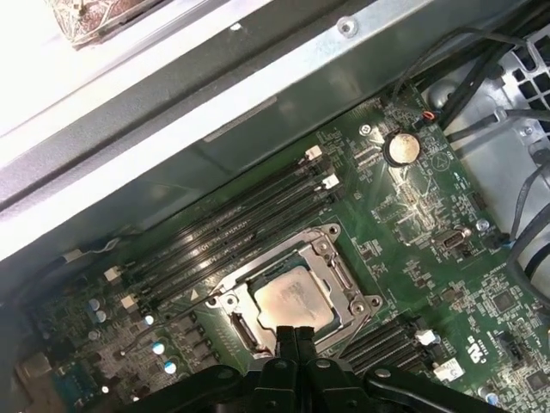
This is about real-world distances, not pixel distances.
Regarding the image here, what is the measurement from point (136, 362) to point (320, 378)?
6.84 inches

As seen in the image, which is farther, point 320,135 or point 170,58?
point 320,135

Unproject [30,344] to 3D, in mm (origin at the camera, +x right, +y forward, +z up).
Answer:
(-150, 209, -83)

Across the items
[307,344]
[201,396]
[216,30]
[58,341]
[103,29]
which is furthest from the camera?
[103,29]

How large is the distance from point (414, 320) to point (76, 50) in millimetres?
304

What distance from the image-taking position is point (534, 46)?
0.20 metres

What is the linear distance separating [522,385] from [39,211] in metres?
0.29

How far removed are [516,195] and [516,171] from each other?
1.7 cm

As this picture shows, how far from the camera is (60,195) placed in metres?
0.08

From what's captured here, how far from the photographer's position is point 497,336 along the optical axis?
0.23m

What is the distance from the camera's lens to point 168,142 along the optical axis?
7.9cm

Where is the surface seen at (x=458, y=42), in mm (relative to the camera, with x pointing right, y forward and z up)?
(118, 215, 107)

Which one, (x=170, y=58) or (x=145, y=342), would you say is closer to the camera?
(x=170, y=58)

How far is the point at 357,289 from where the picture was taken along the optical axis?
0.729 feet

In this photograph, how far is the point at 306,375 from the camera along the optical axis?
0.11m

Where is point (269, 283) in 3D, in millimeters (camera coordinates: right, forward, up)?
(-2, 220, -47)

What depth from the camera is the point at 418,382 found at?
4.02 inches

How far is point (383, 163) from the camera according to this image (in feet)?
0.74

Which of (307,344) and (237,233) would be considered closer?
(307,344)

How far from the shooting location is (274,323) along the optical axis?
0.726 feet

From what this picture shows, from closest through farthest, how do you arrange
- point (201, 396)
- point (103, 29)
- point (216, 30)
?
point (216, 30) < point (201, 396) < point (103, 29)

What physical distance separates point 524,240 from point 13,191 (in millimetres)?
235
